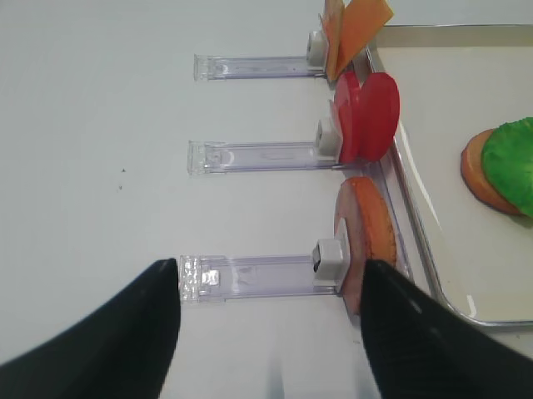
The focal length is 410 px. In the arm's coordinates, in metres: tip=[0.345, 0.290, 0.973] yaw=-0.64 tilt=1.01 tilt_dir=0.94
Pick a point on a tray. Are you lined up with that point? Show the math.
Tray: pixel (433, 275)
Going straight down, the gripper lands at: (273, 396)
Error right in the image: about 0.132 m
Error up in the image: about 0.086 m
Image right, in the arm's axes = (cos(yaw), sin(yaw)) = (cos(-0.64), sin(-0.64)) = (0.802, -0.597)
Image up, in the arm's axes = (-sin(yaw), cos(yaw)) = (0.597, 0.802)
Move = error right * image right + error up * image up = 0.132 * (0.802, -0.597) + 0.086 * (0.597, 0.802) = (0.157, -0.010) m
New position = tip + move = (0.345, 0.290) + (0.157, -0.010) = (0.502, 0.280) m
Length of the move = sqrt(0.157^2 + (-0.010)^2) = 0.157 m
Lined up (within 0.02 m)? 0.157 >= 0.02, so no
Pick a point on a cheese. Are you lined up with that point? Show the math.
Cheese: pixel (353, 30)
Going straight down, the gripper lands at: (273, 396)
Error right in the image: about 0.093 m
Error up in the image: about 0.340 m
Image right, in the arm's axes = (cos(yaw), sin(yaw)) = (cos(-0.64), sin(-0.64)) = (0.802, -0.597)
Image up, in the arm's axes = (-sin(yaw), cos(yaw)) = (0.597, 0.802)
Move = error right * image right + error up * image up = 0.093 * (0.802, -0.597) + 0.340 * (0.597, 0.802) = (0.278, 0.217) m
New position = tip + move = (0.345, 0.290) + (0.278, 0.217) = (0.623, 0.507) m
Length of the move = sqrt(0.278^2 + 0.217^2) = 0.353 m
Lined up (within 0.02 m)? 0.353 >= 0.02, so no
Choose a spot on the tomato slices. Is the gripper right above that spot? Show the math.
Tomato slices: pixel (366, 116)
Going straight down, the gripper lands at: (273, 396)
Error right in the image: about 0.084 m
Error up in the image: about 0.202 m
Image right, in the arm's axes = (cos(yaw), sin(yaw)) = (cos(-0.64), sin(-0.64)) = (0.802, -0.597)
Image up, in the arm's axes = (-sin(yaw), cos(yaw)) = (0.597, 0.802)
Move = error right * image right + error up * image up = 0.084 * (0.802, -0.597) + 0.202 * (0.597, 0.802) = (0.188, 0.112) m
New position = tip + move = (0.345, 0.290) + (0.188, 0.112) = (0.533, 0.402) m
Length of the move = sqrt(0.188^2 + 0.112^2) = 0.219 m
Lined up (within 0.02 m)? 0.219 >= 0.02, so no
